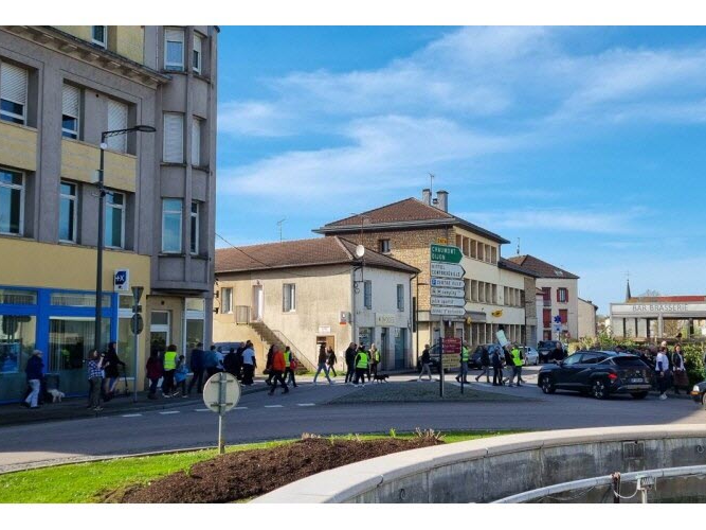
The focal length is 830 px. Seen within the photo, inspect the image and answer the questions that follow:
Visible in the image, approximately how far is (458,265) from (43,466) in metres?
13.8

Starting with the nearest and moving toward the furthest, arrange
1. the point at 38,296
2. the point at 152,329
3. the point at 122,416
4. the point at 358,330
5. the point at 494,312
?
the point at 122,416 < the point at 38,296 < the point at 152,329 < the point at 358,330 < the point at 494,312

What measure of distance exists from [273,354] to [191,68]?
1056cm

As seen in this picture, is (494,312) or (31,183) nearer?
(31,183)

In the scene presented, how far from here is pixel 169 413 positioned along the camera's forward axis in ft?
66.6

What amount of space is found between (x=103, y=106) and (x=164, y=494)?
21.5 metres

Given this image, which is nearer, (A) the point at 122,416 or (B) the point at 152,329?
(A) the point at 122,416

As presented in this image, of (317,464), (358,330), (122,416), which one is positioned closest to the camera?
(317,464)

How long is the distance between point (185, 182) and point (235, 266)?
19070 mm

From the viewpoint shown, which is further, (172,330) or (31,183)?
(172,330)

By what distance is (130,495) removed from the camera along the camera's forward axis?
8.00 metres

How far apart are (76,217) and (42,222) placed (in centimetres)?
168

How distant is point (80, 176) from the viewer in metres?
25.9

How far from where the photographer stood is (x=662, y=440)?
1070 centimetres

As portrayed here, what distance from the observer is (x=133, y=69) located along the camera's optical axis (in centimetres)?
2752

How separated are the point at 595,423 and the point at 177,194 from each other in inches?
689

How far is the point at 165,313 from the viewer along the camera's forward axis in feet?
96.7

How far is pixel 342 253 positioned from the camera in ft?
148

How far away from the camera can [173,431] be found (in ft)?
52.3

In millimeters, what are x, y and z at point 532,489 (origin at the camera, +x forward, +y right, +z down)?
(9353, 2038, 2535)

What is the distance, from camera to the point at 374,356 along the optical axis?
113 feet

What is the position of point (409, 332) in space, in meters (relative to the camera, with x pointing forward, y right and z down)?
(51.09, 3.46, 4.13)

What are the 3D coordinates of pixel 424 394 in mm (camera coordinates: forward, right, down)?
(23763, 2063, 3711)
